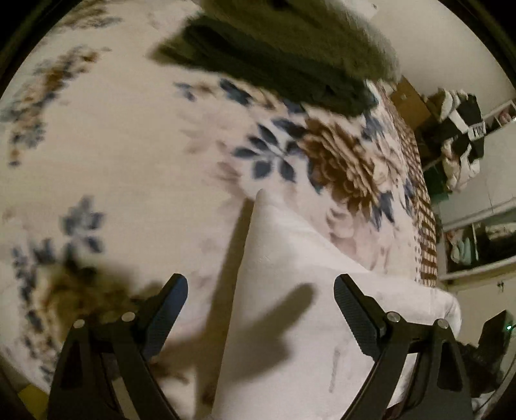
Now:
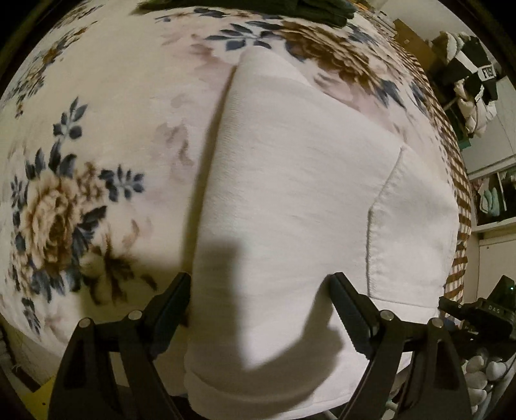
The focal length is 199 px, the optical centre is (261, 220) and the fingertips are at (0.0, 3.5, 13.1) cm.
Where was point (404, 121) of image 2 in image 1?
[390, 239]
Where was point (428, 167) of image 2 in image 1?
[399, 277]
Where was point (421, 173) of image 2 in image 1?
[391, 289]
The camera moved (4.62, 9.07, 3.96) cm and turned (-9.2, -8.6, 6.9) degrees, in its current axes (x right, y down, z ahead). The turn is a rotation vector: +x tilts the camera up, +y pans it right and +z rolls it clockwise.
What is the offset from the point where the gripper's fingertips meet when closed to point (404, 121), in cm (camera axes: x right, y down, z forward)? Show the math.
Match in image 1: (390, 239)
Lens distortion: too large to triangulate
Estimated depth ≈ 18.1 cm
Right of the camera ≈ 18.3 cm
Down from the camera ≈ -12.7 cm
From the fingertips = (right, down, depth) − fingertips = (18.3, -12.7, 18.1) − (0.0, 3.5, 13.1) = (18.3, -16.2, 5.0) cm
Between the fingers? no
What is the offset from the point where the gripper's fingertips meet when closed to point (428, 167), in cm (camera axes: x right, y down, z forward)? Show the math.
Match in image 1: (399, 277)
Lens distortion: too large to triangulate
Estimated depth ≈ 17.3 cm
Right of the camera ≈ 20.5 cm
Down from the camera ≈ -6.5 cm
From the fingertips = (right, down, depth) − fingertips = (20.5, -6.5, 17.3) − (0.0, 3.5, 13.1) = (20.5, -10.0, 4.2) cm
Between the fingers? no
